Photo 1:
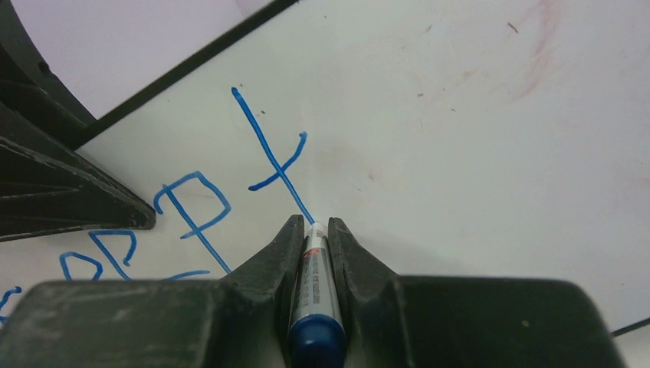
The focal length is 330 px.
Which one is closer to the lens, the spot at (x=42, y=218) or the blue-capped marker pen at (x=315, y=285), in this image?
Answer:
blue-capped marker pen at (x=315, y=285)
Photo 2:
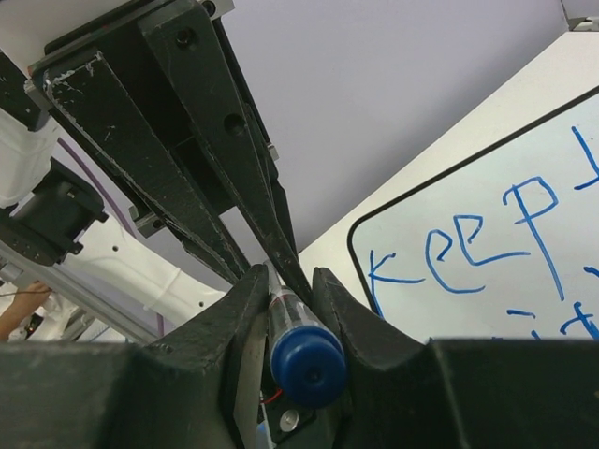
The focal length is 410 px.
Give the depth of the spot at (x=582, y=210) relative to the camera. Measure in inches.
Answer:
12.2
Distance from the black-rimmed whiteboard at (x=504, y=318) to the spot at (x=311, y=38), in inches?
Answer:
22.1
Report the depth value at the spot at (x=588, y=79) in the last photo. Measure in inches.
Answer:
24.4
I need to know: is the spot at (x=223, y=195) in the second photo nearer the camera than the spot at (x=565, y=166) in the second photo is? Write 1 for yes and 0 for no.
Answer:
1
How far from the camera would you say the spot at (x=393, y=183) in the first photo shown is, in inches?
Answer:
6.9
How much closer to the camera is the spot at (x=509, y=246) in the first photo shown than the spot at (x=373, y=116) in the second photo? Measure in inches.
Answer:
23.3
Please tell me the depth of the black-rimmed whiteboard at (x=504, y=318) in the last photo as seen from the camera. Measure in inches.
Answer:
12.7
